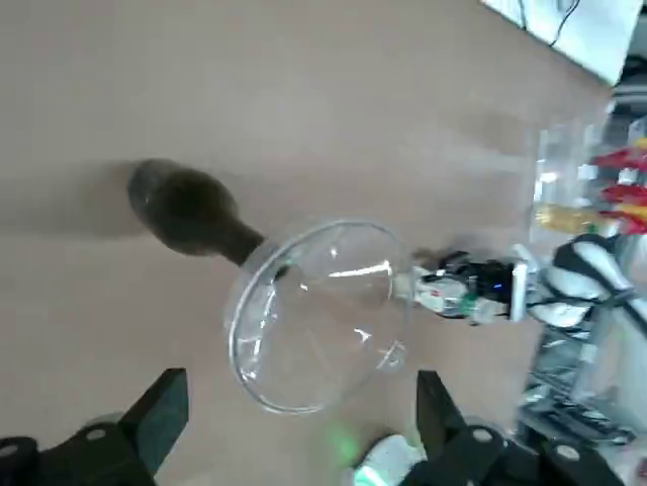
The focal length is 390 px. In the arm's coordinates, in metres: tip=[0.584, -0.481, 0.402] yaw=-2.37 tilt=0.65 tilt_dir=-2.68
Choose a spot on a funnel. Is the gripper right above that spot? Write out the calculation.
Funnel: pixel (312, 315)
Where the gripper would land: (253, 328)
Error right in the picture ≈ 0.036 m
Error up in the picture ≈ -0.004 m
Picture right, in the arm's axes = (cos(yaw), sin(yaw)) = (cos(-2.37), sin(-2.37)) = (-0.717, -0.697)
Picture up, in the arm's axes = (-sin(yaw), cos(yaw)) = (0.697, -0.717)
Move = error right · picture right + error up · picture up = 0.036 · (-0.717, -0.697) + (-0.004) · (0.697, -0.717) = (-0.029, -0.022) m
Target = tip + move = (0.584, -0.481) + (-0.029, -0.022) = (0.555, -0.503) m
Distance to move = √((-0.029)² + (-0.022)²) = 0.036 m
Lined up (within 0.02 m)? 0.036 ≥ 0.02, so no
